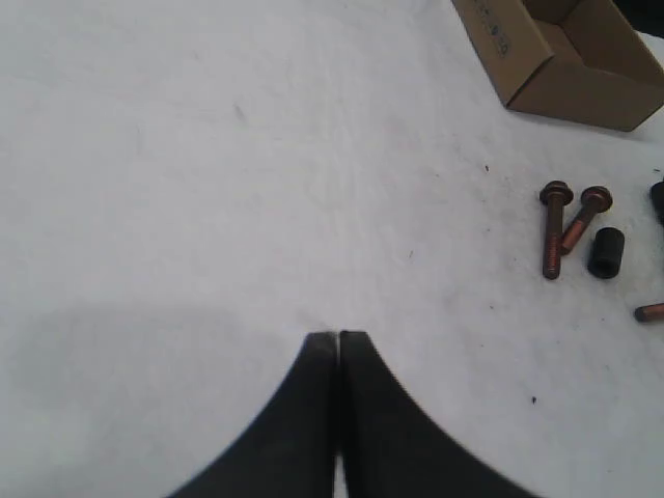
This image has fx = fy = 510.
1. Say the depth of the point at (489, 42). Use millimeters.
410 mm.
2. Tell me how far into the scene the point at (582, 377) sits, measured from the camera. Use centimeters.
27.5 cm.
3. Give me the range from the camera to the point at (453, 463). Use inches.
2.6 in.
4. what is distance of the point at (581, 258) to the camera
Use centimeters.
33.3 cm.
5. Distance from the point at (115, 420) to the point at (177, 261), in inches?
2.6 in.
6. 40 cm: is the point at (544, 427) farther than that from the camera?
No.
